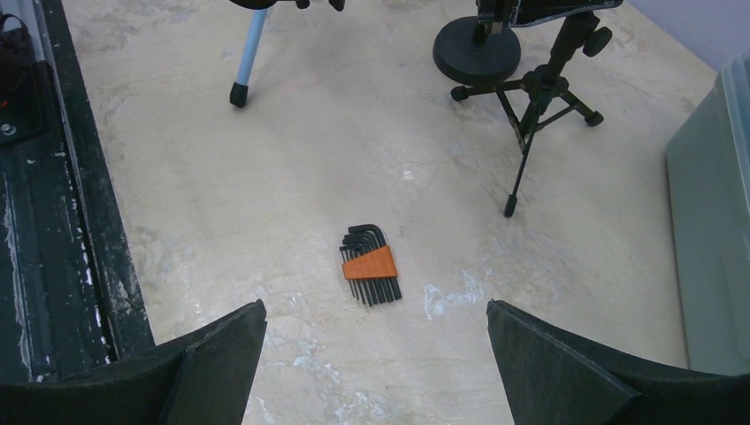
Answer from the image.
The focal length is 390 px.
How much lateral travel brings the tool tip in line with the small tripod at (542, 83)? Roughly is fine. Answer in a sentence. Centering the tool tip on the small tripod at (542, 83) calls for a sideways translation of 152 millimetres right.
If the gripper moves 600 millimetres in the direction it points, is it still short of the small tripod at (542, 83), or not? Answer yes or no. no
